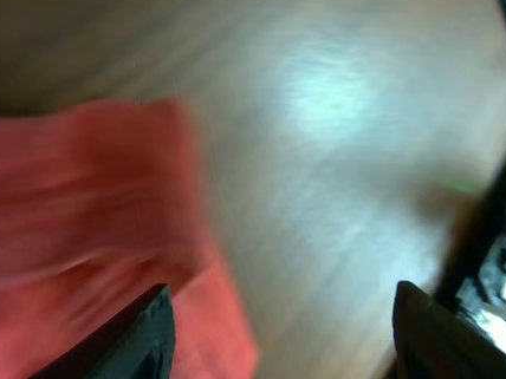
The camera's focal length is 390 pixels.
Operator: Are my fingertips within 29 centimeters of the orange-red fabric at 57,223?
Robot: Yes
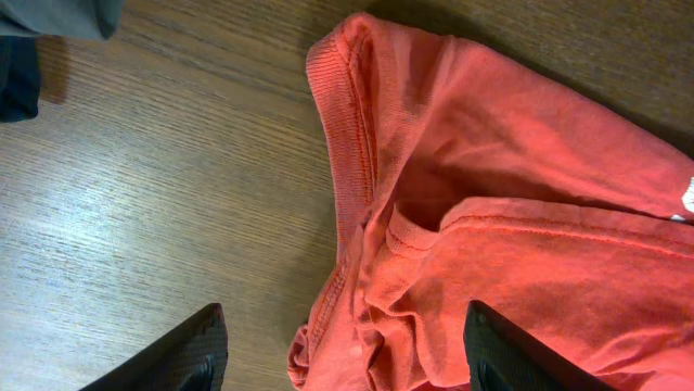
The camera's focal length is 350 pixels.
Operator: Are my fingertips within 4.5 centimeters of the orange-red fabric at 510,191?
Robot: No
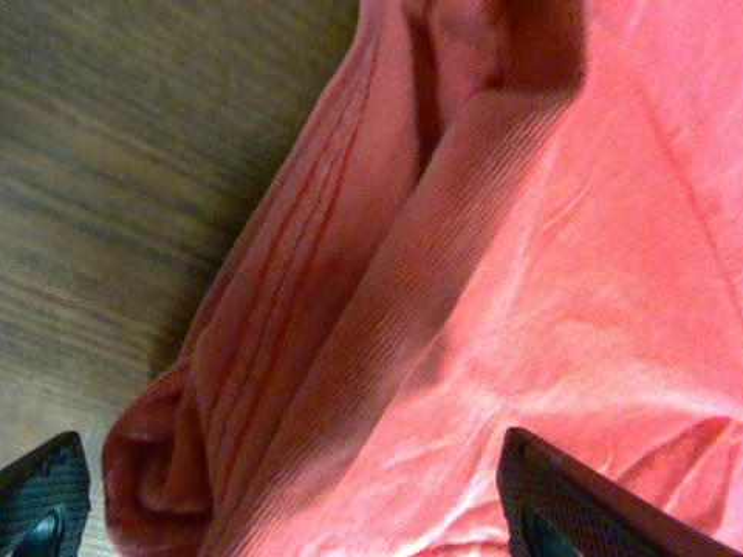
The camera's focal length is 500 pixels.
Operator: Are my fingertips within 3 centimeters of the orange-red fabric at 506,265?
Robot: No
